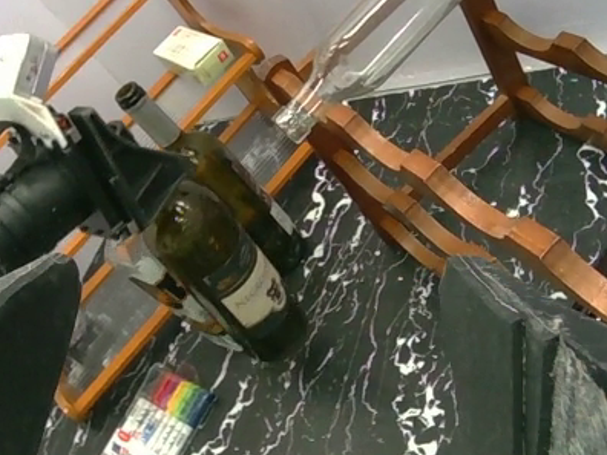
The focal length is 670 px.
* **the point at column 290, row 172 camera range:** 0.877 meters
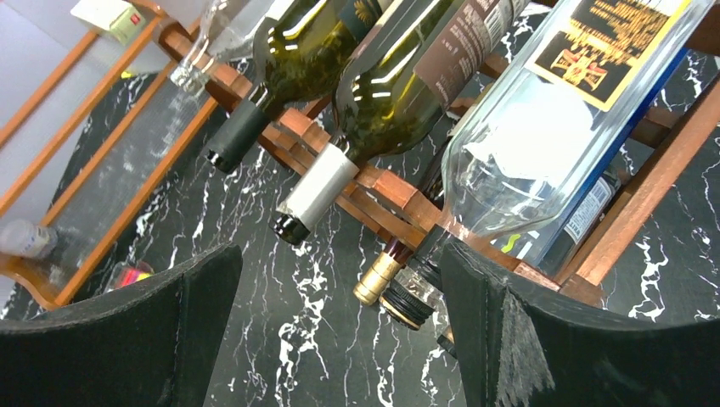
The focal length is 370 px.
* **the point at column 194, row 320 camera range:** 0.107 meters
